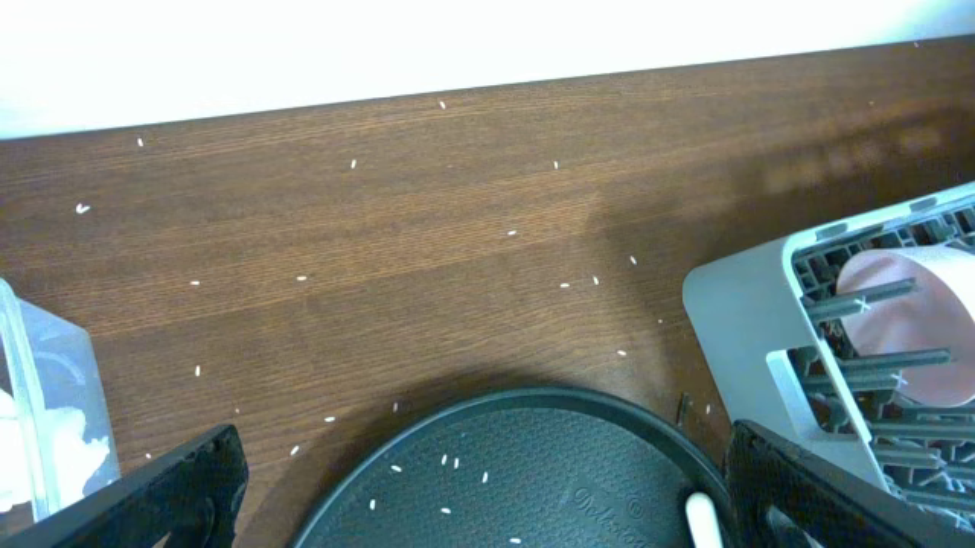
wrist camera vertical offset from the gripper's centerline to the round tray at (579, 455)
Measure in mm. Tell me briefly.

Shift 201 millimeters down to line up.

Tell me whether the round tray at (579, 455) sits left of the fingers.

nope

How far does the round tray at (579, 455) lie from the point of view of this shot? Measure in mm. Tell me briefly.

Looks like 355 millimeters.

